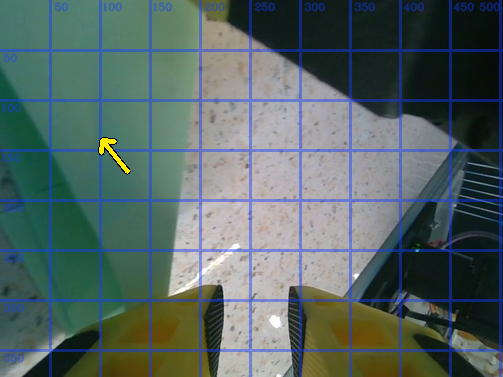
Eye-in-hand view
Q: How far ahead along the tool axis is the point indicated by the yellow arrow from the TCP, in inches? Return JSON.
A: {"value_in": 0.4}
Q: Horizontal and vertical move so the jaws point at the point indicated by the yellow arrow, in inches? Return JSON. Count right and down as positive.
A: {"right_in": -1.6, "down_in": -1.9}
